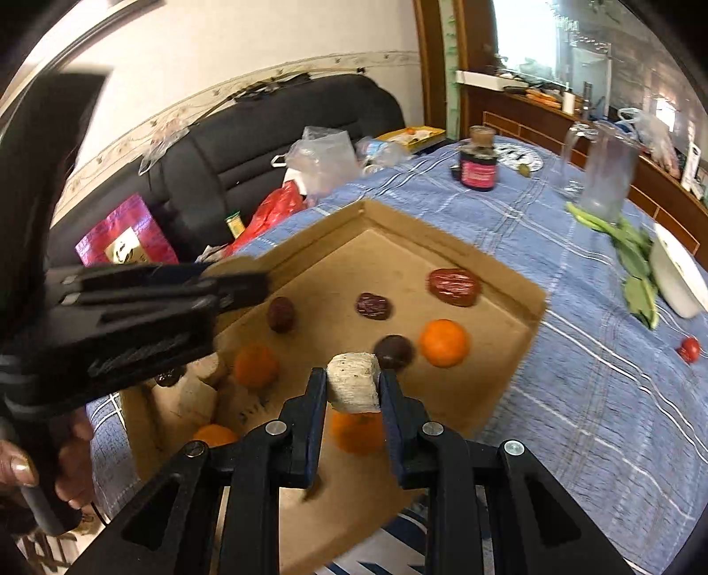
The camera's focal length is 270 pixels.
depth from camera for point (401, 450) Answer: That's 0.066 meters.
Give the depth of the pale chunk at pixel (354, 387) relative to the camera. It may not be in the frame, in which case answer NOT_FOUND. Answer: The depth is 0.114 meters.
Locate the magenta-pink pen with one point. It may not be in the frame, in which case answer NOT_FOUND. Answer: NOT_FOUND
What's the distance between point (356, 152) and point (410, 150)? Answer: I get 0.200 meters.
